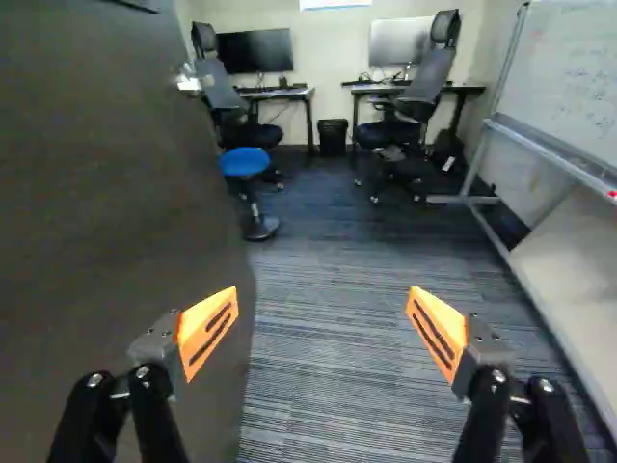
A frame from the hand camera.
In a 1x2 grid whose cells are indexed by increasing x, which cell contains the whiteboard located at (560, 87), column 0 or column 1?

Column 1

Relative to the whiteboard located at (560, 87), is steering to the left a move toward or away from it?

Away from

